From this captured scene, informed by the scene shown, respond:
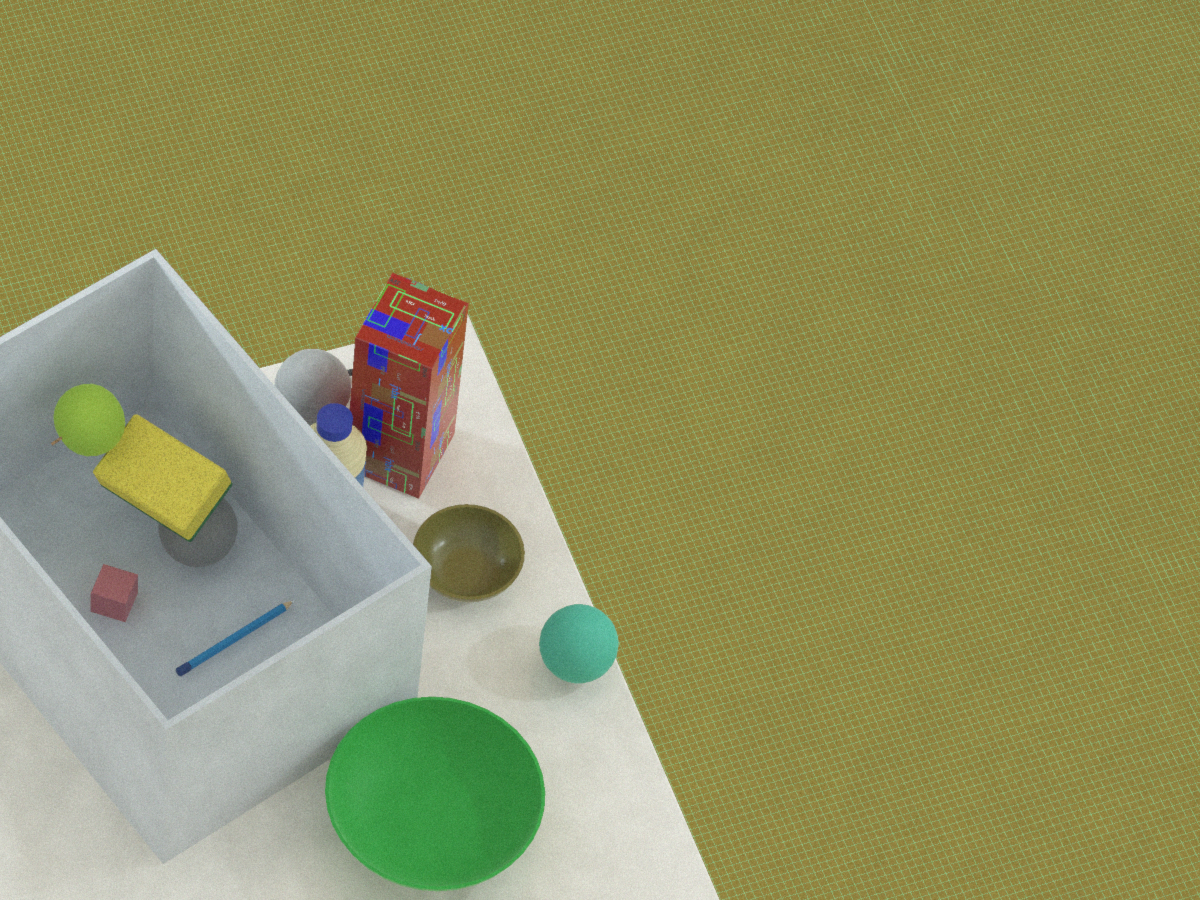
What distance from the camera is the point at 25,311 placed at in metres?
5.369

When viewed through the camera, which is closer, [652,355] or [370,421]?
[370,421]

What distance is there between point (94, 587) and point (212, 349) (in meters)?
0.227

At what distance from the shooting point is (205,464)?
4.067 meters

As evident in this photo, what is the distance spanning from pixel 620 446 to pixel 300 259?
16.74 inches

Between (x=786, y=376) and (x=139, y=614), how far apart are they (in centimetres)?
144.5

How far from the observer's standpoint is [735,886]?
198.83 inches

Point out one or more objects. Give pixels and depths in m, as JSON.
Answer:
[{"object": "bowl", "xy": [435, 793], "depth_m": 4.039}]

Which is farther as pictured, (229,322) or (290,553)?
(229,322)

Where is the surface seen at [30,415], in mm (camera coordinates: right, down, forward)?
(-480, -29, 4106)

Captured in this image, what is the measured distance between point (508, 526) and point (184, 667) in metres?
0.305

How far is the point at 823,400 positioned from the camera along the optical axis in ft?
17.699

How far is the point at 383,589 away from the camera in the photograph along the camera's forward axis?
388.9cm

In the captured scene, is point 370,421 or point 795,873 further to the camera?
point 795,873

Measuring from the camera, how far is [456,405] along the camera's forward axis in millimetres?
4197

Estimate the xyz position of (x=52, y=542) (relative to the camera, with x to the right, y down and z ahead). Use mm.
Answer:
(-465, 79, 4142)

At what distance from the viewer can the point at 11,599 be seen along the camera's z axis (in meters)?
3.961

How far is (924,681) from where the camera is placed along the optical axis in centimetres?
520.6
